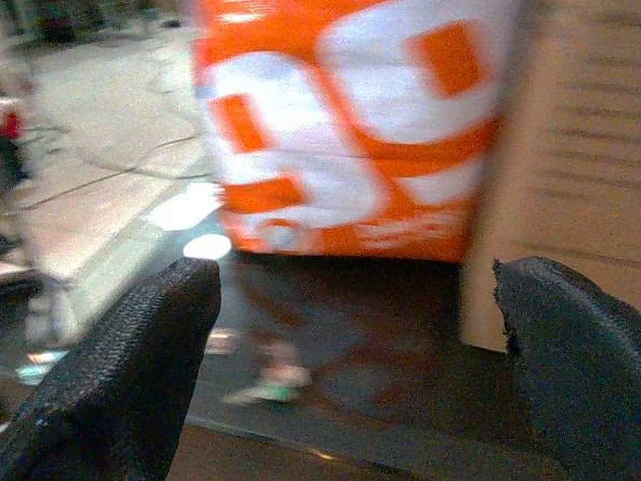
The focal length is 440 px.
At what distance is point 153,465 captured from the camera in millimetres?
71

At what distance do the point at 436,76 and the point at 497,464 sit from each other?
298 mm

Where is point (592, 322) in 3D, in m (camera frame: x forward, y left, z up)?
(0.071, -0.045, -0.013)

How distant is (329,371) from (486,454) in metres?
0.136

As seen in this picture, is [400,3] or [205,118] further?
[205,118]

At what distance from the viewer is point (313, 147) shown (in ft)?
1.318

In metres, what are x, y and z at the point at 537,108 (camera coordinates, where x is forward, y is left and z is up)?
(0.295, -0.149, 0.090)

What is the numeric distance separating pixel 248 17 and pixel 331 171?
0.490 feet

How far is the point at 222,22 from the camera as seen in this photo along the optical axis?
377 millimetres

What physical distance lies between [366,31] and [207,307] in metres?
0.303

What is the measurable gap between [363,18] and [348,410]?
1.004 feet

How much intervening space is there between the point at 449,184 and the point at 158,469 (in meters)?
0.375

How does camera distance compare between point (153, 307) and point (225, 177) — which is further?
point (225, 177)

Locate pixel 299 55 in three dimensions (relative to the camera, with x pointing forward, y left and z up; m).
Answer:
(0.362, 0.018, 0.154)

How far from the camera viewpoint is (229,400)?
1.180 feet

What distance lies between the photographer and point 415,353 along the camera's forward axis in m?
0.393

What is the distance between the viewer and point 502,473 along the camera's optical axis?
31.5 centimetres

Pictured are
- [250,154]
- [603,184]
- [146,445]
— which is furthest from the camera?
[250,154]

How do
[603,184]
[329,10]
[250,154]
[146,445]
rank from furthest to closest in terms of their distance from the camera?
1. [250,154]
2. [329,10]
3. [603,184]
4. [146,445]

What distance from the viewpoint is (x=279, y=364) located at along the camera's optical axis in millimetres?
383

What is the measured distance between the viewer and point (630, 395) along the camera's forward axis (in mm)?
62

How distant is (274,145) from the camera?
1.354 feet

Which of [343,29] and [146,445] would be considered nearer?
[146,445]
